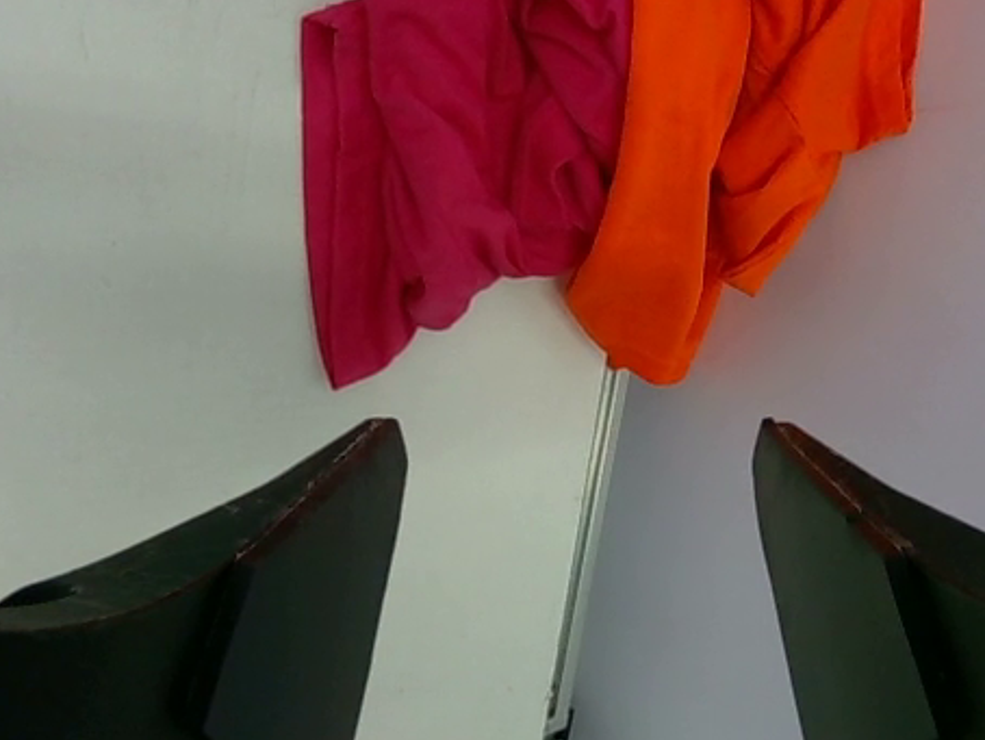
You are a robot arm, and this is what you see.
Relative to the jaws, the side-to-side position of the bright orange shirt at (756, 64) is 79 mm right.
From the lens, the bright orange shirt at (756, 64) is about 378 mm away.
From the hand's current position, the dark crimson shirt at (474, 85) is to the left.
The remaining forward travel before the fingers are even with the dark crimson shirt at (474, 85) is 218 mm.
